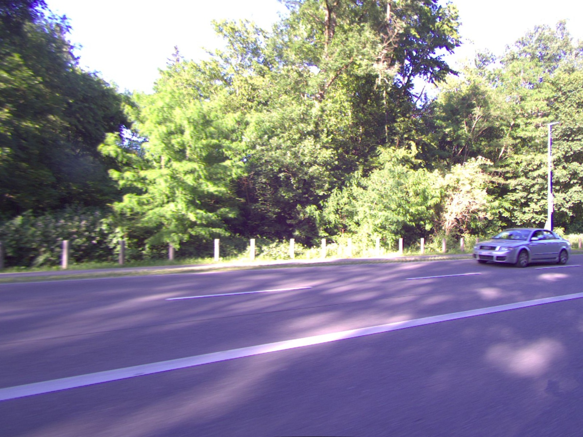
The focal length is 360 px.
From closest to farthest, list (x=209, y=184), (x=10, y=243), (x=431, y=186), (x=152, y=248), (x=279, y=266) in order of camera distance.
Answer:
(x=279, y=266)
(x=10, y=243)
(x=152, y=248)
(x=209, y=184)
(x=431, y=186)

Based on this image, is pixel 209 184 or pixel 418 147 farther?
pixel 418 147

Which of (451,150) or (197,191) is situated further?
(451,150)

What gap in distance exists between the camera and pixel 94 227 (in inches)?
541

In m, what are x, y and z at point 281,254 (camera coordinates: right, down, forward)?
(-0.40, 1.52, 15.80)

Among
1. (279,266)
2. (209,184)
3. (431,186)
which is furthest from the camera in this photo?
(431,186)

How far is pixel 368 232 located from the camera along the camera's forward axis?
20676mm

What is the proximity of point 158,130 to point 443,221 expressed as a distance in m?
18.3

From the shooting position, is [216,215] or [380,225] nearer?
[216,215]

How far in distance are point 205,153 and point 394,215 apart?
32.2 ft

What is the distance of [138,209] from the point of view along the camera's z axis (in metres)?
15.8

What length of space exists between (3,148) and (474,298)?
14.3 m

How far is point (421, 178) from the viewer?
21.9 metres

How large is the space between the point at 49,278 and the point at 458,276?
987 centimetres

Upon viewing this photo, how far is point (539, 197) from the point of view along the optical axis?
26834mm

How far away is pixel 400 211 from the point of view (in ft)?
70.3

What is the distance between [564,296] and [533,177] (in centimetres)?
2434

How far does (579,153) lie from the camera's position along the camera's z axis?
80.9ft

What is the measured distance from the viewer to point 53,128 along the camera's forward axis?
60.5 feet

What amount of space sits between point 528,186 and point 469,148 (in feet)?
20.3

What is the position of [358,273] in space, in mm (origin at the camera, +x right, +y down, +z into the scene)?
(1850, 1444, 9733)

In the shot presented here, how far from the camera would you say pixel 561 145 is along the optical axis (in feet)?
81.4

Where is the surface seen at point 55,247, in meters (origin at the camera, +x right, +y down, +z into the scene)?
(-7.84, 0.93, 12.59)
